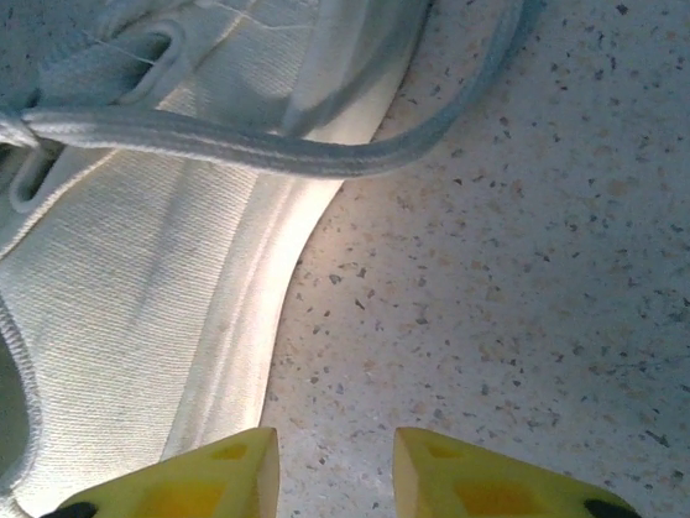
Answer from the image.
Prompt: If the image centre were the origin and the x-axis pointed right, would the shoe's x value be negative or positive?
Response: Negative

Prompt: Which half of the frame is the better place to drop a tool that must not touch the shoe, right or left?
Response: Right

